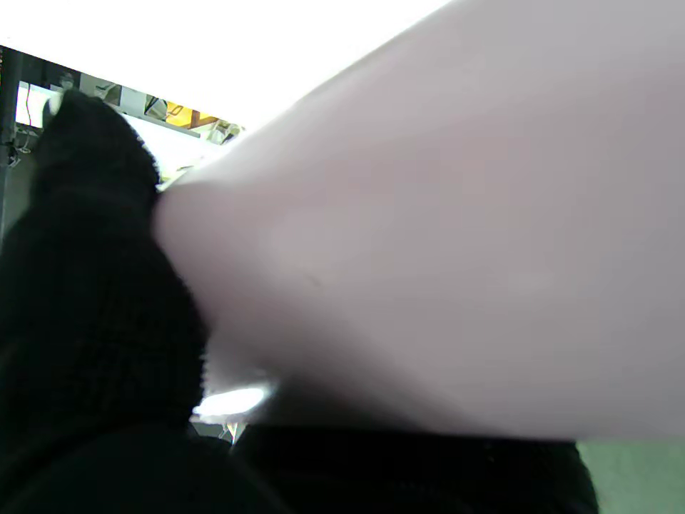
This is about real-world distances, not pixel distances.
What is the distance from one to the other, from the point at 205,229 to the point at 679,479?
0.620 metres

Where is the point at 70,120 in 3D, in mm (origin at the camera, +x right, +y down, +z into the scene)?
(-54, -27, 78)

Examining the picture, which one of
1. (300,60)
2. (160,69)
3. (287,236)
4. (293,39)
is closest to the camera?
(287,236)

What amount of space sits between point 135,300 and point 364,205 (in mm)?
39

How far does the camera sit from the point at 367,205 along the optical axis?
6.3cm

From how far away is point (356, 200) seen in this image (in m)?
0.064

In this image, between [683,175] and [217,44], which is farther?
[217,44]

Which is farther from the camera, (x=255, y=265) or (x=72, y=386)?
(x=255, y=265)

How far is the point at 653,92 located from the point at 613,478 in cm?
61.7

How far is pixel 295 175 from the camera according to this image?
0.067 meters

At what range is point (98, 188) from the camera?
2.83 inches

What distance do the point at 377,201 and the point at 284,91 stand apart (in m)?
0.580

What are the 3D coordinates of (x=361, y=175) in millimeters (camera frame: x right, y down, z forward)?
(3, -13, 63)

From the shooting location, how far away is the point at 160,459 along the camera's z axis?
1.90 inches

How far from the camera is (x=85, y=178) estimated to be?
7.3 cm

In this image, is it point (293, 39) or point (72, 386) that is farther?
point (293, 39)

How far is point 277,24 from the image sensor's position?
1.237 feet

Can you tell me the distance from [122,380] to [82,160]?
46mm

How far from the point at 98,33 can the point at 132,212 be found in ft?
1.916

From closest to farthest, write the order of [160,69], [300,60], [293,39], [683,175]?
[683,175]
[293,39]
[300,60]
[160,69]

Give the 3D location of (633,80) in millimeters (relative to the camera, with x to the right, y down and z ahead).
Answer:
(36, -22, 48)

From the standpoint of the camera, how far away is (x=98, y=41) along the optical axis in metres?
0.538

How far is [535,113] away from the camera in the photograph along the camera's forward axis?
0.053m
